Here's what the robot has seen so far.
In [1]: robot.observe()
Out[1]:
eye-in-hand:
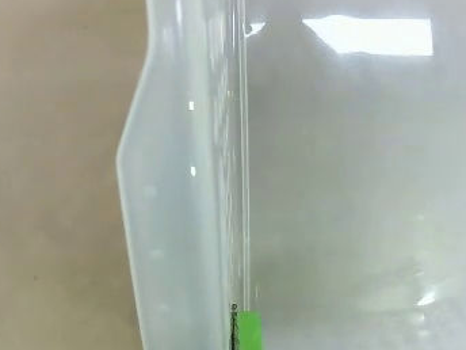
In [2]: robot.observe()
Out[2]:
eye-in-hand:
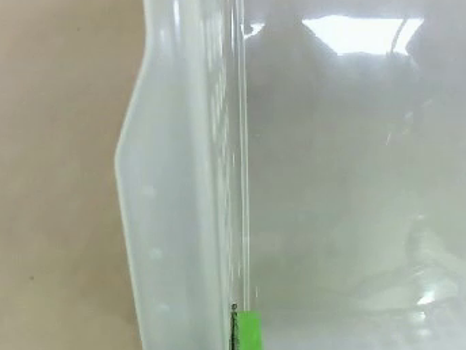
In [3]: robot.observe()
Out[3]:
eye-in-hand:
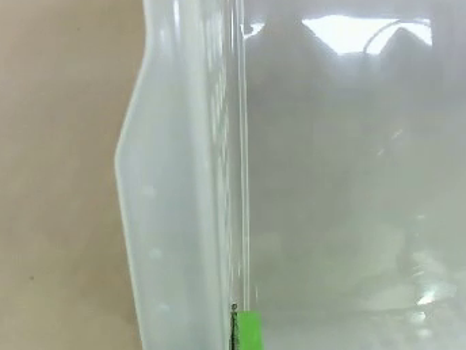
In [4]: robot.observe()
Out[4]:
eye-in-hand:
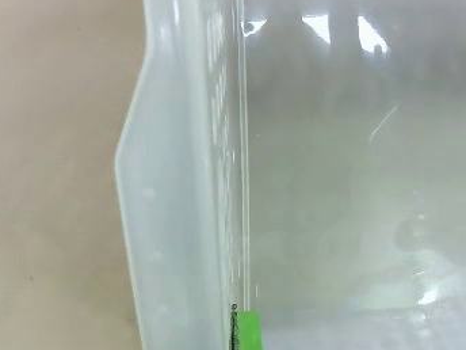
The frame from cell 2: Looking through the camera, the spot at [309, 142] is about 165 millimeters away.
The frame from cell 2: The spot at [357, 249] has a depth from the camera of 177 millimeters.
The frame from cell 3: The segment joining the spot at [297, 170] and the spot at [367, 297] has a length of 65 millimeters.
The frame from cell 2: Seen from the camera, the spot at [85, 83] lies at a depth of 149 millimeters.
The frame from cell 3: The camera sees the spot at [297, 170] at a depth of 175 millimeters.
